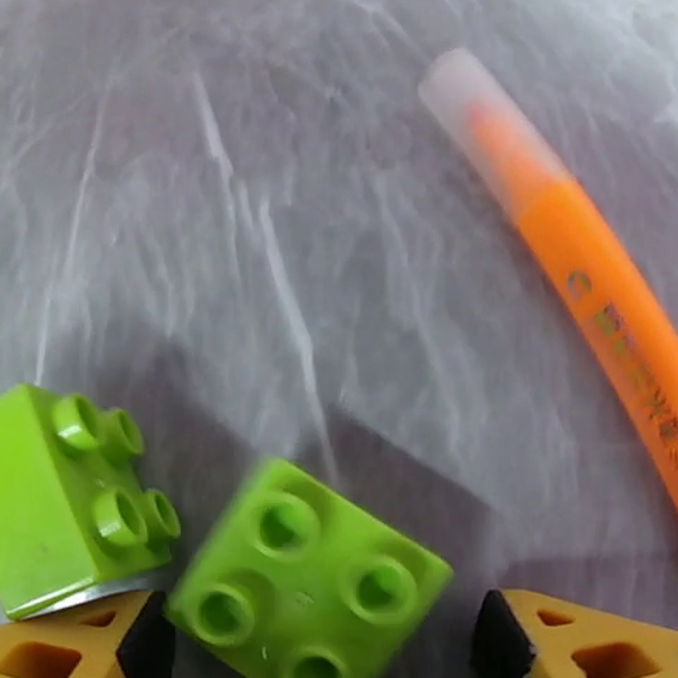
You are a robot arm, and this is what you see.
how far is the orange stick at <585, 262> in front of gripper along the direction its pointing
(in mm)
33 mm

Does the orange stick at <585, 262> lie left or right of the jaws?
Right

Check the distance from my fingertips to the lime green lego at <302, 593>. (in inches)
0.7 in

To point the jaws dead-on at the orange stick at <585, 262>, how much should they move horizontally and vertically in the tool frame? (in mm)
44 mm to the right, 50 mm up

